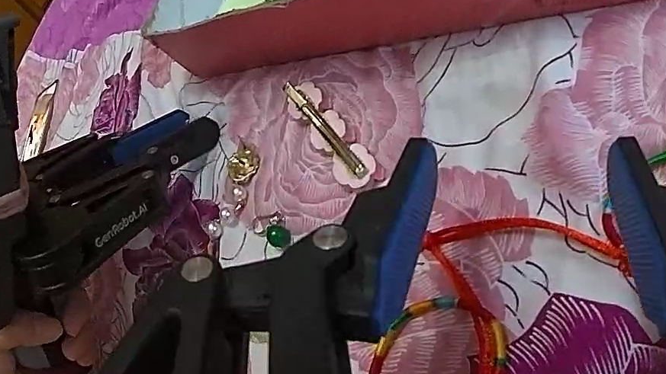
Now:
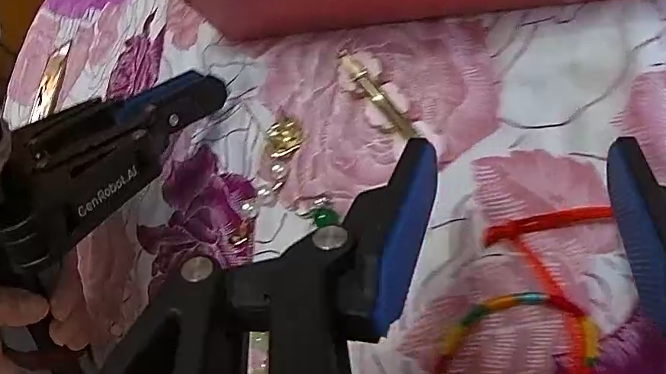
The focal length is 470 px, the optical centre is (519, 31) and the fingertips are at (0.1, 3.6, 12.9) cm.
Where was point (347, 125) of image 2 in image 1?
[295, 150]
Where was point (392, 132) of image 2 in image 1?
[332, 155]
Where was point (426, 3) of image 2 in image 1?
[364, 33]
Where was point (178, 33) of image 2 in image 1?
[153, 72]
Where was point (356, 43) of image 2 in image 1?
[302, 74]
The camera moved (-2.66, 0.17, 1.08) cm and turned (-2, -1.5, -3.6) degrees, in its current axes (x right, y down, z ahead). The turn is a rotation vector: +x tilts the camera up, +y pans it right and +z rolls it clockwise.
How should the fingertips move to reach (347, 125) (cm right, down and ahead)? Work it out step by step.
Match in image 1: (295, 150)
Lens distortion: too large to triangulate
Estimated depth ~ 17.5 cm
Right of the camera ~ -6.8 cm
Down from the camera ~ 3.7 cm
From the fingertips = (right, down, depth) - fingertips = (-6.8, 3.7, 17.5) - (0.1, 3.6, 12.9) = (-6.9, 0.1, 4.6) cm
Between the fingers? no
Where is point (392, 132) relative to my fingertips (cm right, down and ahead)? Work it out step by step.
Match in image 1: (332, 155)
Lens distortion: too large to triangulate
Estimated depth ~ 16.8 cm
Right of the camera ~ -4.8 cm
Down from the camera ~ 3.8 cm
From the fingertips = (right, down, depth) - fingertips = (-4.8, 3.8, 16.8) - (0.1, 3.6, 12.9) = (-4.9, 0.2, 3.9) cm
Between the fingers? no
